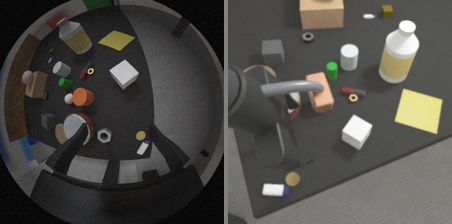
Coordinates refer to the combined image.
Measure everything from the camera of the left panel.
Depth estimate for the plug @ (143,147), please. Report lengths in cm.
17cm
Depth estimate for the spot at (61,138), please. Report lengths in cm.
21cm
Depth estimate for the cylinder @ (82,97), please. Report lengths in cm.
15cm
Depth estimate for the block @ (124,74), please. Report lengths in cm.
13cm
Depth estimate for the nut @ (102,137), please. Report lengths in cm.
18cm
